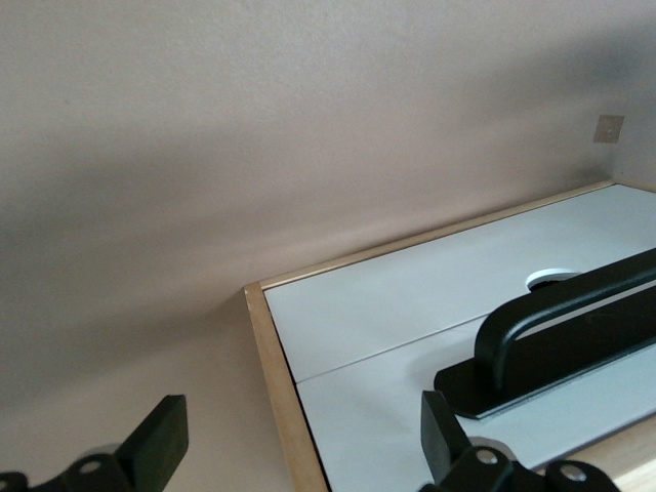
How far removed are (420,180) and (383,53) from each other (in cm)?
9.4

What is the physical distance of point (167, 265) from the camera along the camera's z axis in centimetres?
26.5

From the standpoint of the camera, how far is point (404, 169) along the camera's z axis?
0.966ft

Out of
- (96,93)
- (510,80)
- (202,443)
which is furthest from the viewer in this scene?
(202,443)

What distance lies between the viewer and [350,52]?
252mm

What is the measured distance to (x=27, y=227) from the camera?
23.0 centimetres

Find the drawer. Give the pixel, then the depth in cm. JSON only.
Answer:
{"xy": [432, 338], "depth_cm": 20.6}

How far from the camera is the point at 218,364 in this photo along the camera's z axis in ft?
0.999

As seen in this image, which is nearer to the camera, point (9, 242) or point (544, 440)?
point (544, 440)

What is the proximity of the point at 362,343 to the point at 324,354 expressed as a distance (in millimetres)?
21

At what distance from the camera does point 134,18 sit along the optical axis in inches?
8.28

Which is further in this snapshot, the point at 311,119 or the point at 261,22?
the point at 311,119

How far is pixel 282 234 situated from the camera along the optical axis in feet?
0.927

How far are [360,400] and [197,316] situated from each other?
155 mm

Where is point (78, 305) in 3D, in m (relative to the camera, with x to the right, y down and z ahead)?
(-0.164, 0.036, 0.256)

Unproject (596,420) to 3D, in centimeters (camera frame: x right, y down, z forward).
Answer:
(10.1, 6.5, 14.9)

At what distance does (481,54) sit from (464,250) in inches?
5.50

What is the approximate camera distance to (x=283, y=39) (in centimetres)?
23.7
